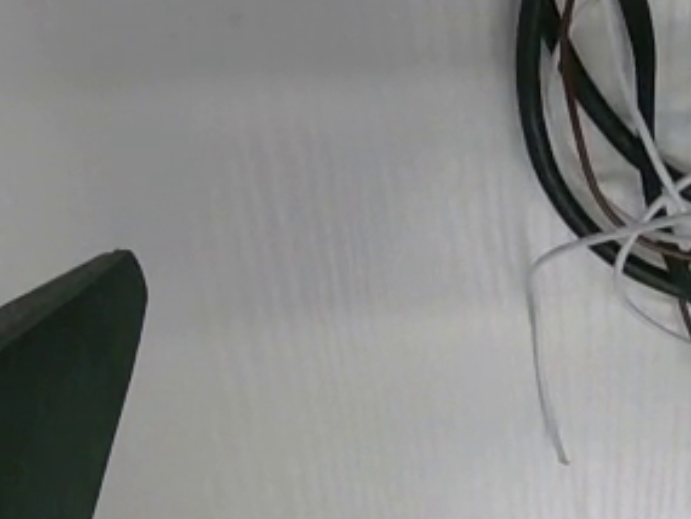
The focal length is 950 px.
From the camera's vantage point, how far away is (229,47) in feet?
0.741

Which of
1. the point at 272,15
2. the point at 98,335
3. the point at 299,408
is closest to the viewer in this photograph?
the point at 98,335

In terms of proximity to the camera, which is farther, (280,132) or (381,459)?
(381,459)

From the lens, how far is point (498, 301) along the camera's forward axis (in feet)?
0.804

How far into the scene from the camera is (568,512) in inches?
10.57

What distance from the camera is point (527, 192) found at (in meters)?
0.233

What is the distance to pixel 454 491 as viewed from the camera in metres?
0.269

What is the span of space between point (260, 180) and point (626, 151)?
0.295ft

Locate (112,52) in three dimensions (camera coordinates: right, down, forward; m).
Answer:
(-0.055, -0.050, 0.229)

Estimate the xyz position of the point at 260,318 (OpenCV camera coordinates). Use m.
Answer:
(-0.022, 0.015, 0.253)

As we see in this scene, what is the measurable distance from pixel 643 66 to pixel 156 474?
0.171 m

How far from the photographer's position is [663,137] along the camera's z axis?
0.735ft

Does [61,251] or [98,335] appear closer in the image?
[98,335]

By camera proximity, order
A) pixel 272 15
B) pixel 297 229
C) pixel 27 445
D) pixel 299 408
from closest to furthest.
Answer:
pixel 27 445 → pixel 272 15 → pixel 297 229 → pixel 299 408

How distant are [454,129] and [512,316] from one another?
0.052m

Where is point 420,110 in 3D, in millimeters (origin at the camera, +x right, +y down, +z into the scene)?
(18, -36, 227)

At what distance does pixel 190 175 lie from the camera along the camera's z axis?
24.0 cm

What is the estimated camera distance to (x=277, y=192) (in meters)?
0.239

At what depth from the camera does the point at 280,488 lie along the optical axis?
274 mm

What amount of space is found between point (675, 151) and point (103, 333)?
0.148 meters

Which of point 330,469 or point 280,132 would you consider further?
point 330,469

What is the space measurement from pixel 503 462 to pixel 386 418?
34mm

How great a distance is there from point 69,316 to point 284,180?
0.118 m
